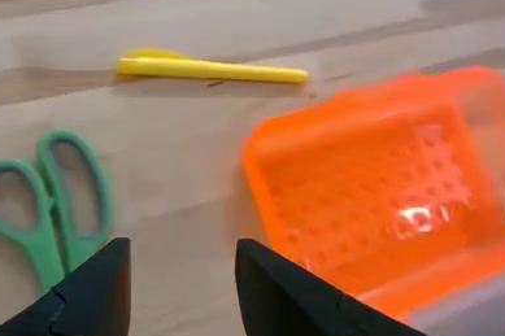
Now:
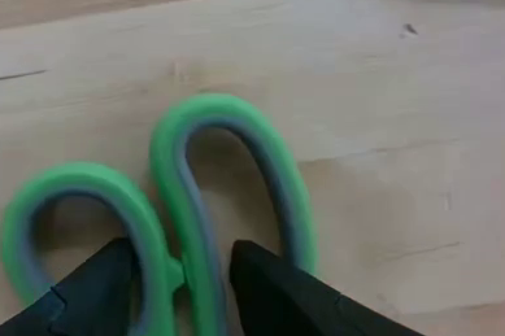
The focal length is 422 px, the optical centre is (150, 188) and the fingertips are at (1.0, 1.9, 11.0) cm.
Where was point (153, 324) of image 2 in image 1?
[43, 225]
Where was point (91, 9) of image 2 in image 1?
[1, 103]
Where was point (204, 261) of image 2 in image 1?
[62, 197]
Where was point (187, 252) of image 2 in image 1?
[55, 193]
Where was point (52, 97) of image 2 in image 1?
out of view
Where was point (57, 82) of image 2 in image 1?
out of view
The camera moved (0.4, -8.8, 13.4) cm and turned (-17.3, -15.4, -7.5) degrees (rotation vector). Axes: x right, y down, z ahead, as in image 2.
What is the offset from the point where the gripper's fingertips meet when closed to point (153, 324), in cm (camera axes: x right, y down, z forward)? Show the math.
In image 1: (43, 225)
Lens distortion: small
With the camera's turn undone = (43, 225) rotated by (17.3, 15.4, 7.5) degrees = (163, 90)
Parallax in y = 90 − 324 = -234 px
Pixels from centre = 90 − 188 = -98 px
Depth = (focal length × move down − pixels from centre × move ahead) / parallax = (422 × (-8.8) − (-98) × 13.4) / (-234) = (-3713.6 − (-1313.2)) / (-234) = -2400.4 / (-234) = 10.3 cm
Right of the camera = (x − centre x) × depth / focal length = (153 − 150) × 10.3 / 422 = 0.1 cm
Down from the camera = (y − centre y) × depth / focal length = (324 − 188) × 10.3 / 422 = 3.3 cm
From the fingertips = (right, down, depth) − fingertips = (0.1, 3.3, 10.3) − (1.0, 1.9, 11.0) = (-0.9, 1.4, -0.7) cm
Would the fingertips close on that exact spot? maybe
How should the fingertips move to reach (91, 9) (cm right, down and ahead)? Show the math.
In image 1: (1, 103)
Lens distortion: small
With the camera's turn undone = (1, 103) rotated by (17.3, 15.4, 7.5) degrees = (132, -47)
Parallax in y = -47 − 9 = -56 px
Pixels from centre = -47 − 188 = -235 px
Depth = (focal length × move down − pixels from centre × move ahead) / parallax = (422 × (-8.8) − (-235) × 13.4) / (-56) = (-3713.6 − (-3149)) / (-56) = -564.6 / (-56) = 10.1 cm
Right of the camera = (x − centre x) × depth / focal length = (91 − 150) × 10.1 / 422 = -1.4 cm
Down from the camera = (y − centre y) × depth / focal length = (9 − 188) × 10.1 / 422 = -4.3 cm
From the fingertips = (right, down, depth) − fingertips = (-1.4, -4.3, 10.1) − (1.0, 1.9, 11.0) = (-2.4, -6.2, -0.9) cm
Would the fingertips close on that exact spot? no
